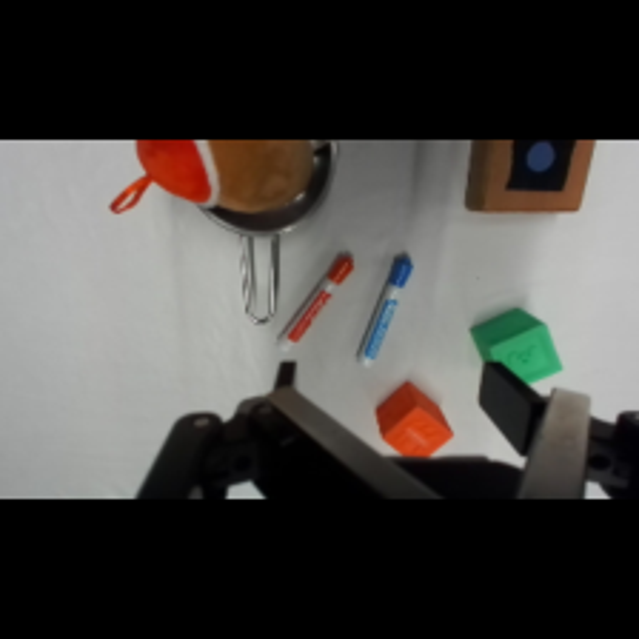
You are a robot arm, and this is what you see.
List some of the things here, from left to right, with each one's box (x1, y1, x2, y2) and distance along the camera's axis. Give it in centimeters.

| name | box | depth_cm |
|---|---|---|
| brown plush toy | [111, 140, 314, 214] | 25.4 |
| metal pan | [200, 140, 339, 325] | 30.5 |
| red marker | [280, 254, 354, 351] | 34.6 |
| blue marker | [359, 257, 414, 368] | 34.5 |
| orange block | [377, 382, 454, 456] | 36.4 |
| brown wooden box | [468, 140, 596, 214] | 29.0 |
| green block | [471, 308, 562, 382] | 33.6 |

